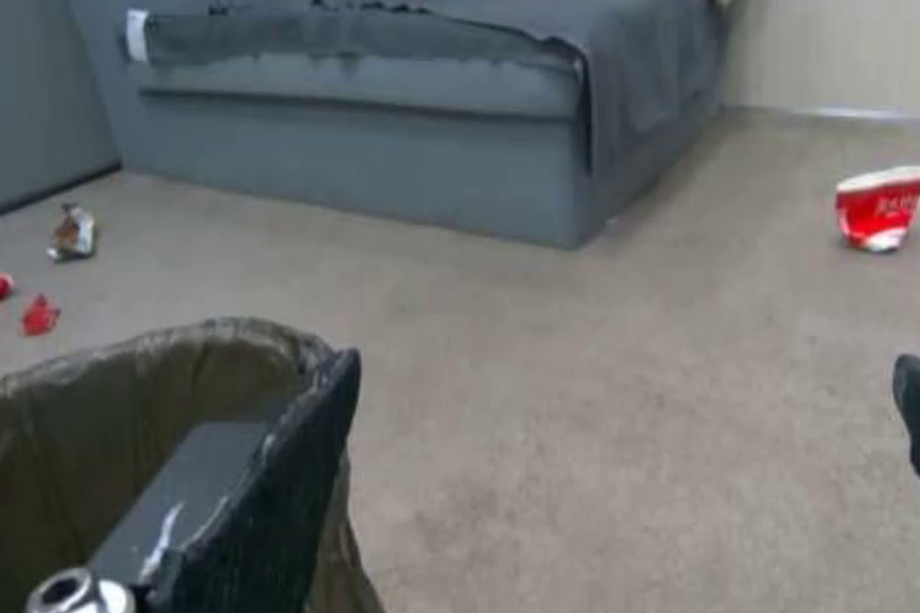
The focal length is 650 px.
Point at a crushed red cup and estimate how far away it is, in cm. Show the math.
Location: (878, 204)
Endpoints: (837, 208), (916, 208)
Apparent size = 916 - 837 = 79 px
True size ≈ 11.6 cm
Depth = focal length * true size / apparent size = 650 * 11.6 / 79 = 95.4 cm
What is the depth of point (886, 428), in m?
0.681
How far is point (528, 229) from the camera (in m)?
1.090
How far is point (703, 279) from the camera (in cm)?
96.3
